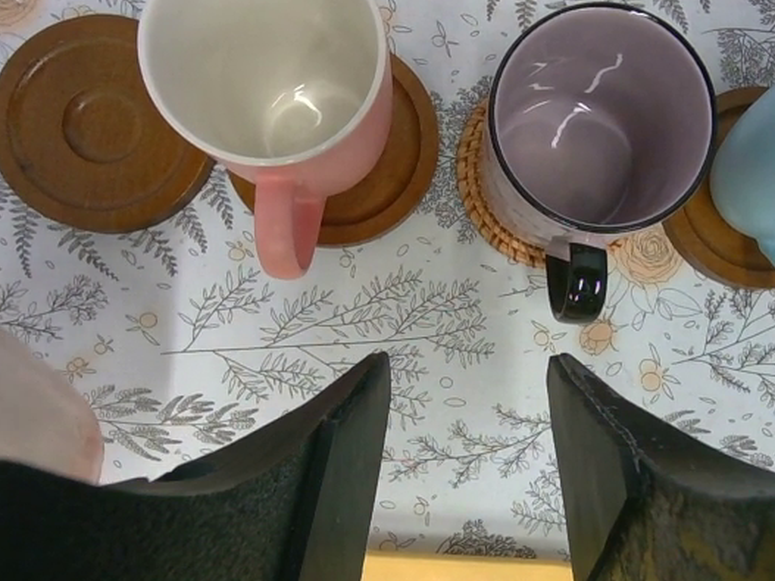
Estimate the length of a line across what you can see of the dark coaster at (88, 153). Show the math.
Actual size: about 11.0 cm
Edge pixels: (35, 36), (139, 229)
Apparent size = sqrt((139 - 35)^2 + (229 - 36)^2) = 219 px
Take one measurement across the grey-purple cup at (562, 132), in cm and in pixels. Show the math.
Actual size: about 8.2 cm
Edge pixels: (494, 80), (668, 213)
Apparent size = sqrt((668 - 494)^2 + (213 - 80)^2) = 219 px
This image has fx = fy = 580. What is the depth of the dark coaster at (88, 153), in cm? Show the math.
Depth = focal length * actual size / apparent size = 580 * 11.0 / 219 = 29.1 cm
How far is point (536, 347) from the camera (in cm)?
30.5
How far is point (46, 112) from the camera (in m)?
0.284
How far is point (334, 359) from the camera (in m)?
0.298
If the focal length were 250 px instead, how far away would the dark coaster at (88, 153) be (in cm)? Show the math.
Depth = focal length * actual size / apparent size = 250 * 11.0 / 219 = 12.6 cm
